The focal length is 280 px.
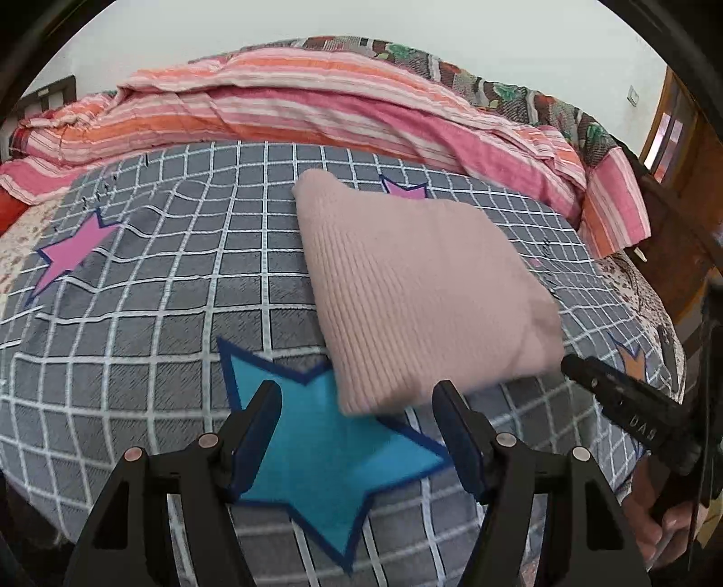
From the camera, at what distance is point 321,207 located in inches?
9.46

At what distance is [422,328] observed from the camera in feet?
0.509

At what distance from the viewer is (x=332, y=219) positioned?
0.737 feet

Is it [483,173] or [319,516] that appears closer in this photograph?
[319,516]

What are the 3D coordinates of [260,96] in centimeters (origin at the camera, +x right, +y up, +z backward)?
(-16.5, 37.2, -34.3)

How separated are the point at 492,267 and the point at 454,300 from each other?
0.079 metres

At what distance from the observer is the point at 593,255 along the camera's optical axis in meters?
0.448

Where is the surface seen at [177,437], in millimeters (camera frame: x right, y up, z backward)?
(-110, -75, -132)

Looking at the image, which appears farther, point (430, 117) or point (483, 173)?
point (483, 173)

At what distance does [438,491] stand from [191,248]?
29.3cm

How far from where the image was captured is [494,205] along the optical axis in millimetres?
427

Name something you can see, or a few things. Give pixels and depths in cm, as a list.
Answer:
- folded pink ribbed sweater [421,290]: 17.3 cm
- grey checked bed cover [136,316]: 16.6 cm

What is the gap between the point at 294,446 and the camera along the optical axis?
0.148 metres

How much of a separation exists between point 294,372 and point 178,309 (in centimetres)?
10.5

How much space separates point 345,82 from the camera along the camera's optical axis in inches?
13.61

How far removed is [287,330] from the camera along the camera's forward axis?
18.8cm

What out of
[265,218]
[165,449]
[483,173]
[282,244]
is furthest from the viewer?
[483,173]

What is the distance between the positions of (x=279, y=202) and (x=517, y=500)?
35.7 centimetres
